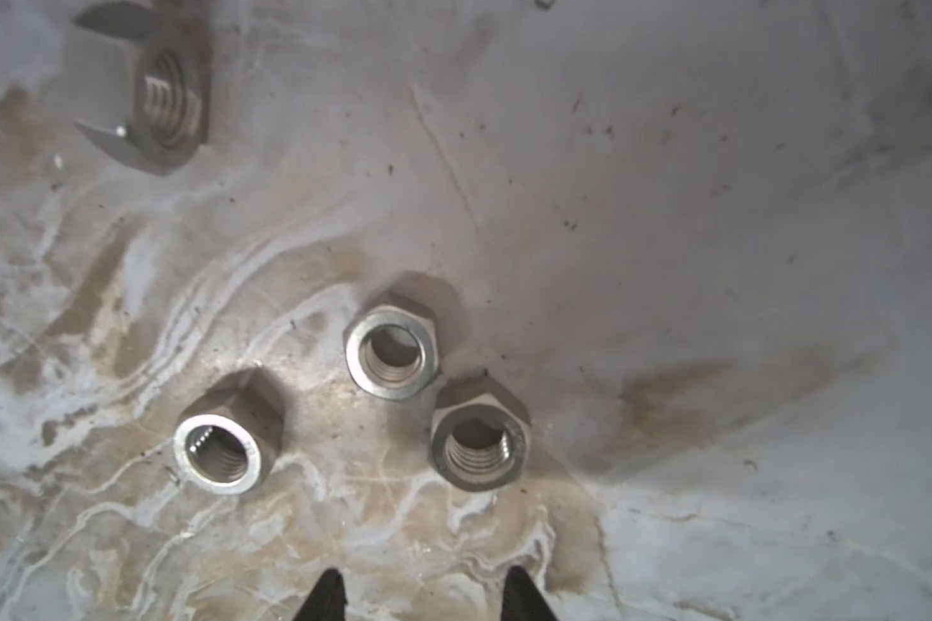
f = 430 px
- So in this frame, is the shiny nut near (376, 354) off to the right or the left of the gripper?
- Left.
- Horizontally in the photo, is the path from the silver nut near (134, 69) to the shiny nut near (376, 354) to the right or to the left?
- Right.
- Does a forward translation of 8 centimeters leave the gripper's fingertips short of the point level with the shiny nut near (376, 354)? Answer yes or no.
- No.
- With the shiny nut near (376, 354) as the fixed target, is the silver nut near (134, 69) moved down or up in the image?
- Down.
- The shiny nut near (376, 354) is fixed. To meet it, should the silver nut near (134, 69) go farther from the camera or closer to the camera? Reply with one of those two words.
- Farther.
